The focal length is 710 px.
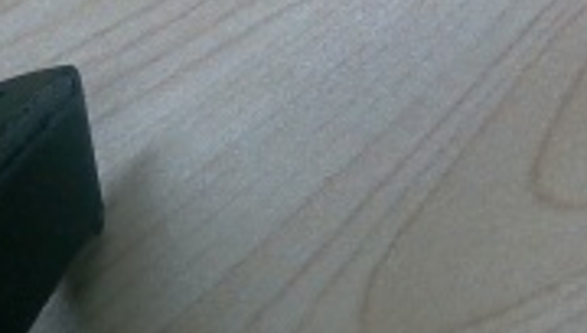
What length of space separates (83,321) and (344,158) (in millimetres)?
41

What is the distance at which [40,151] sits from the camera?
0.256 ft

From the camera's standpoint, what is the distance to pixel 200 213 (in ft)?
0.336

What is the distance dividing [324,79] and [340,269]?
2.8cm

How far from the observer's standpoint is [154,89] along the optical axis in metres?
0.108

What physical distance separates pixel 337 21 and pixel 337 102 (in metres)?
0.013

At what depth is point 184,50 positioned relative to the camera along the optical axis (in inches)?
4.30

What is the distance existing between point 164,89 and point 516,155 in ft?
0.173

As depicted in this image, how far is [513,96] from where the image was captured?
0.334 feet

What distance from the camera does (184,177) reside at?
0.104 m

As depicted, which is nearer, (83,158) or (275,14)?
(83,158)

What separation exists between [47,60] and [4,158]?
0.043 metres

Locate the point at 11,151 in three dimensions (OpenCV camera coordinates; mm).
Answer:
(-27, -2, 74)

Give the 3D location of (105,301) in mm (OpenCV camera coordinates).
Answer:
(-24, 18, 100)

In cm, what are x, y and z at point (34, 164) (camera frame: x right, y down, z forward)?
(-2.6, 0.0, 7.7)

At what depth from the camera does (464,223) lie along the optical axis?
0.098m

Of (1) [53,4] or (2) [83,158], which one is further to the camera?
(1) [53,4]

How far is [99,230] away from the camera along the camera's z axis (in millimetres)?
102

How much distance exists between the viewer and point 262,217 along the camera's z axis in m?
0.101
